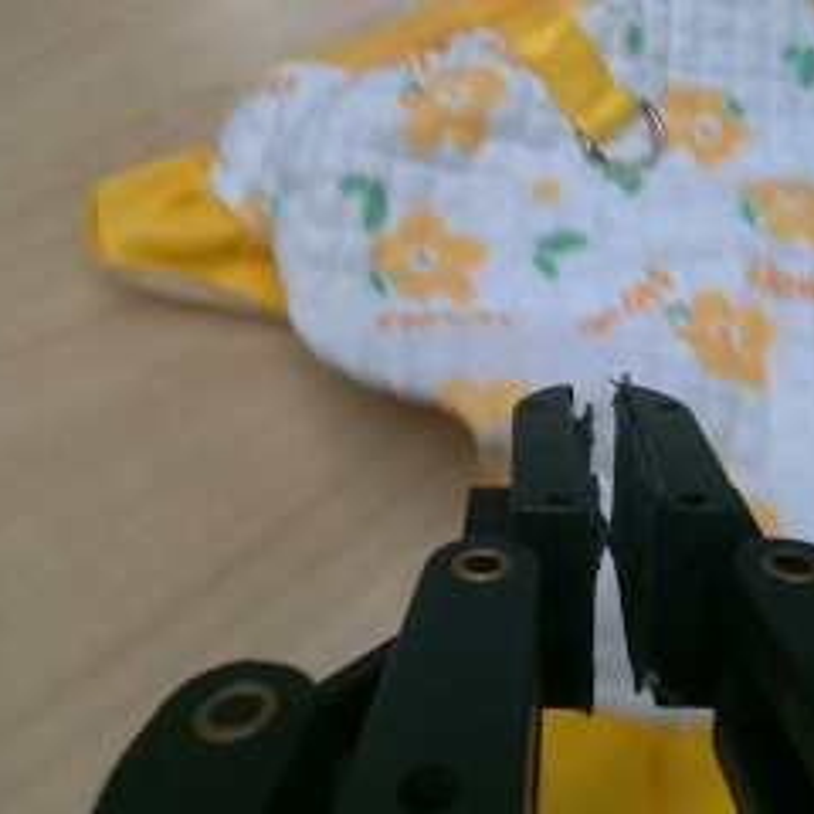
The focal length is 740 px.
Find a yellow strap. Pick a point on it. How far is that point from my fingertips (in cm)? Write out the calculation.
Where the fingertips would meet: at (582, 456), depth ≈ 11.4 cm
Yellow strap: at (537, 35), depth ≈ 20.6 cm
Forward = object depth - fingertip depth = 20.6 - 11.4 = 9.2 cm
Right of the fingertips ≈ -0.5 cm
Down from the fingertips ≈ -11.2 cm
Distance = √(forward² + right² + down²) = √(9.2² + (-0.5)² + (-11.2)²) = 14.5 cm
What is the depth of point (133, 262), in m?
0.188
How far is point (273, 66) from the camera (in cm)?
25.0
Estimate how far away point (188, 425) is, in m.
0.176
